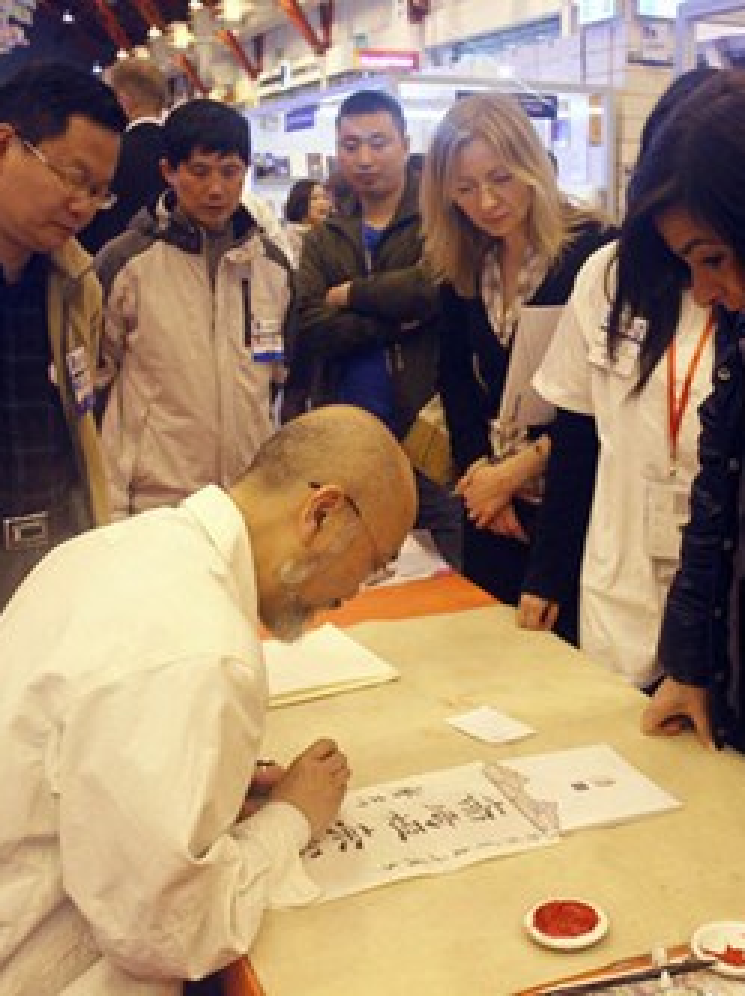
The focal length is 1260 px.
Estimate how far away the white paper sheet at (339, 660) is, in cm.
181.7
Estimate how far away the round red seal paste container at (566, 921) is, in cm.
114.6
